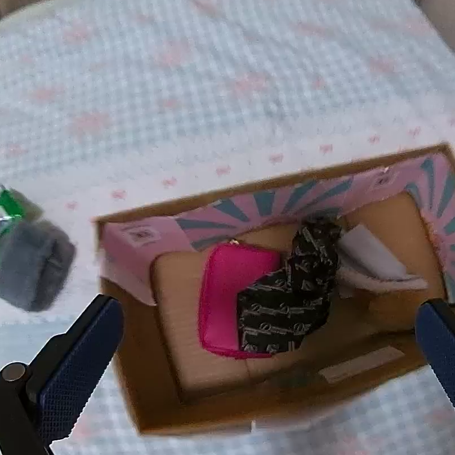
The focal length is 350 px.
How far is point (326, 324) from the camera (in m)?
0.318
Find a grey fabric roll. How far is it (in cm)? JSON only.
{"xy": [34, 253], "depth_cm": 28.3}
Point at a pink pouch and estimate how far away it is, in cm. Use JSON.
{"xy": [235, 266], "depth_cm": 29.6}
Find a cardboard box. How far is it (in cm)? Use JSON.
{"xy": [178, 388], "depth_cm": 28.6}
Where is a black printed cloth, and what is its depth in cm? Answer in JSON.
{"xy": [288, 302], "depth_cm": 26.7}
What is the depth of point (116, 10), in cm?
42.4
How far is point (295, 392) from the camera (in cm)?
23.1
